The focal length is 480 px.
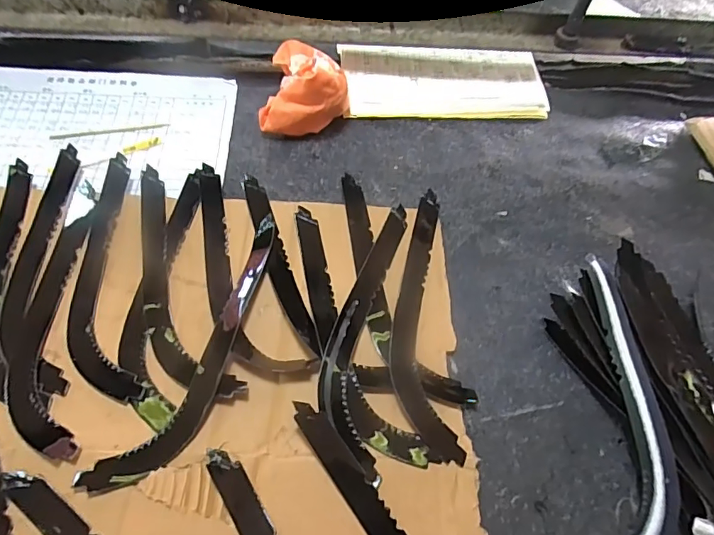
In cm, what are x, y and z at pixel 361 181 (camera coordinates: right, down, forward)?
(0.4, -7.7, 43.7)

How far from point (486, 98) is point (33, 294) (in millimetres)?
443

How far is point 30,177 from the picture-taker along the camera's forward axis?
404mm

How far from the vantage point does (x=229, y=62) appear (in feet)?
1.725

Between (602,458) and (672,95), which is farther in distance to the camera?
(672,95)

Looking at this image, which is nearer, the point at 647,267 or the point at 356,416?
the point at 356,416

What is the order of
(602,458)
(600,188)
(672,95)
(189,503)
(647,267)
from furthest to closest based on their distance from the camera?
1. (672,95)
2. (600,188)
3. (647,267)
4. (602,458)
5. (189,503)

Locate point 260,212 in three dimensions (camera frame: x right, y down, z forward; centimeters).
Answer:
(-7.8, -4.5, 39.5)

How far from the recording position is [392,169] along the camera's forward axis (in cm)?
44.9

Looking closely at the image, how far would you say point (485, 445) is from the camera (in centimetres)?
31.7

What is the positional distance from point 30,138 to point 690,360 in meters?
0.570

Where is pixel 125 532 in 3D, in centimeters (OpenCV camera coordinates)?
(-13.3, 15.2, 27.8)

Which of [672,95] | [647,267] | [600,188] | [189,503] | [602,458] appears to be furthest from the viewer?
[672,95]

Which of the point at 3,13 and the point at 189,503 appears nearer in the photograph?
the point at 189,503

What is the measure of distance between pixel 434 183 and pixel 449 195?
0.019 meters

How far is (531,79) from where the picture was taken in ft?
1.707

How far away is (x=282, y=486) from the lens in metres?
0.291

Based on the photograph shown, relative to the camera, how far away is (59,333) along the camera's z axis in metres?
0.341

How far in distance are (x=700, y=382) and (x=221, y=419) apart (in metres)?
0.317

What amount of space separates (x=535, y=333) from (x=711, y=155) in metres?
0.291

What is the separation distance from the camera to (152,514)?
281 millimetres

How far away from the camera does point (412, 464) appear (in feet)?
0.988

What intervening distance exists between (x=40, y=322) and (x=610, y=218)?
18.17 inches
